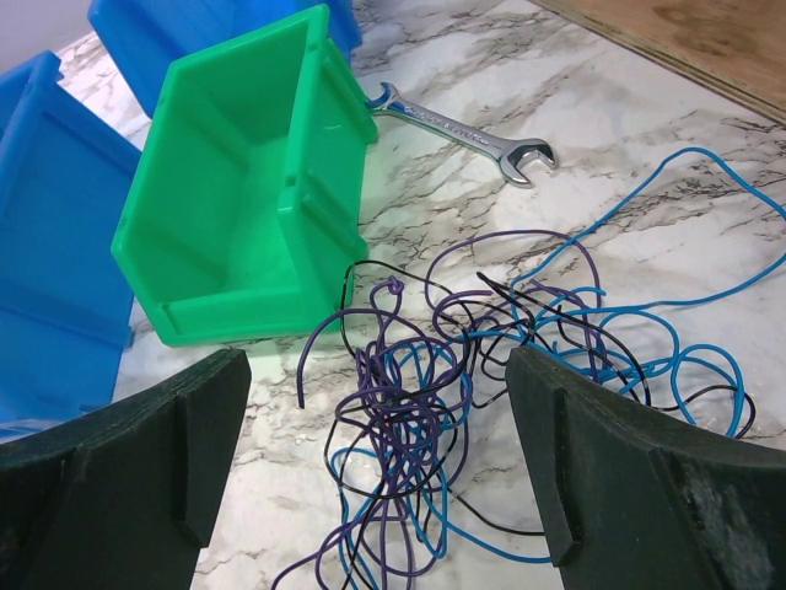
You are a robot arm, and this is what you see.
Is the green bin @ <236, 245> small enough across to fit a 11 centimetres opening?
no
In this image, which is closer: the silver wrench or the blue bin @ <145, 33>?
the silver wrench
Estimate the camera's range to the green bin @ <236, 245>. Roughly is fine. Say it as you would aloud.
thirty-four centimetres
